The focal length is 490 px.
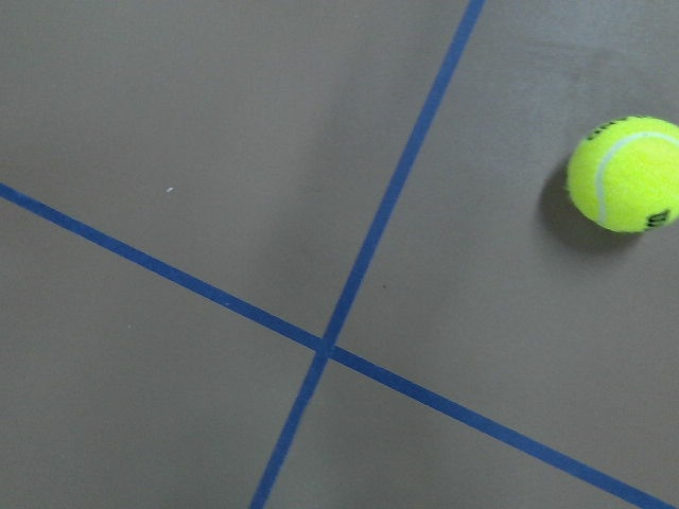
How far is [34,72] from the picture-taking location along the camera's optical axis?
38.8 cm

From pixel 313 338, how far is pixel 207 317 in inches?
3.18

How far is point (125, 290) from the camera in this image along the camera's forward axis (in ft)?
1.214

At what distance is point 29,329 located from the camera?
1.249 ft

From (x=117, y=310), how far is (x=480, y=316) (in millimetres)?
267

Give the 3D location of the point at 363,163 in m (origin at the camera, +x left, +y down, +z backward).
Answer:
(-0.017, -0.063, -0.347)

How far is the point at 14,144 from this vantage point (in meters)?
0.388

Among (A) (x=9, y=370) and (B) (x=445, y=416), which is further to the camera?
(A) (x=9, y=370)

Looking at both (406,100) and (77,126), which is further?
(77,126)

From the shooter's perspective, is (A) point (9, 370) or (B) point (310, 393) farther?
(A) point (9, 370)

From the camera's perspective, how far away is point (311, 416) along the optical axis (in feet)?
1.138

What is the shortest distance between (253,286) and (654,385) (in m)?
0.276

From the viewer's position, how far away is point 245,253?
357mm

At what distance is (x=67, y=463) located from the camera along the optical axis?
37.2 cm

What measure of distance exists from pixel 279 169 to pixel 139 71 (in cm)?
13.6

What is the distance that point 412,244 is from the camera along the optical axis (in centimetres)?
34.0

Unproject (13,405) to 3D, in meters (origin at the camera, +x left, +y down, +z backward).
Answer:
(0.255, 0.120, -0.380)

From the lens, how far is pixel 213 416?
0.357m

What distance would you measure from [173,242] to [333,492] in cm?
21.4

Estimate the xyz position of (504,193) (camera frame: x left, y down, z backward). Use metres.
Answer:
(-0.112, -0.040, -0.332)

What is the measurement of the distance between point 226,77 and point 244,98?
0.070 ft
